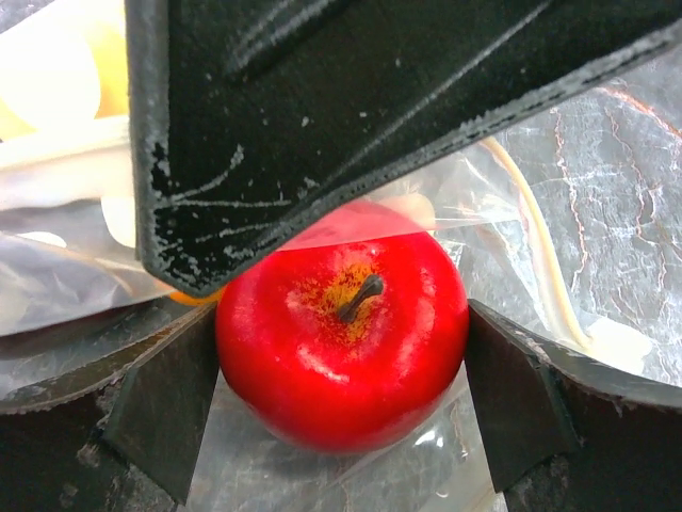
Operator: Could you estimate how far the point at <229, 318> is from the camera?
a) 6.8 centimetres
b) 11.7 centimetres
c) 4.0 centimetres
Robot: b
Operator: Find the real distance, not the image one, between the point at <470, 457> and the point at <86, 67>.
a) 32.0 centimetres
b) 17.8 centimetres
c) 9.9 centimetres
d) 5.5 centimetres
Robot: b
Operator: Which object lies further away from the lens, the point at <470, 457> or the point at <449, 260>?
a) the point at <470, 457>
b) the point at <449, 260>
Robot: a
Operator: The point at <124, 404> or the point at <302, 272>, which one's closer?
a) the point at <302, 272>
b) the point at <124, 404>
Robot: b
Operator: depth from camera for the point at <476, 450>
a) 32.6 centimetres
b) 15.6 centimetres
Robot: b
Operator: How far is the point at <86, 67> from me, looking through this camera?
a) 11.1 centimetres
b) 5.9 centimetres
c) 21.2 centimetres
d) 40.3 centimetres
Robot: a
